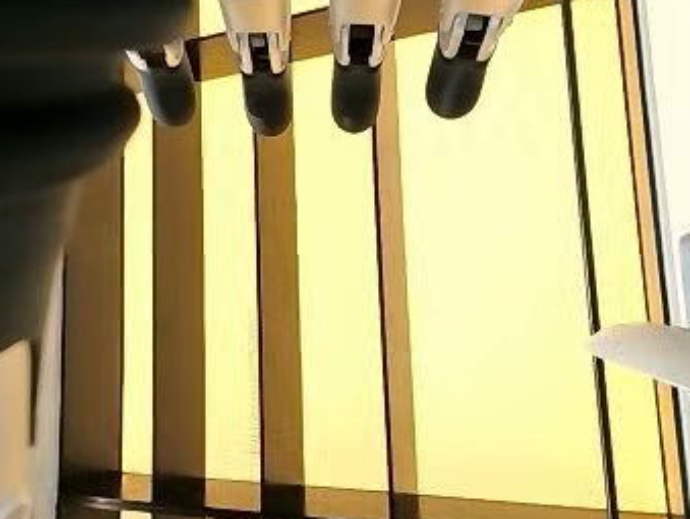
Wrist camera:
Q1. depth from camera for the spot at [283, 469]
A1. 38.2 in

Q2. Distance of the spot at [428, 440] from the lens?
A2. 36.4 in

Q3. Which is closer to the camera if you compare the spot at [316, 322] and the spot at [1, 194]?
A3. The spot at [1, 194]

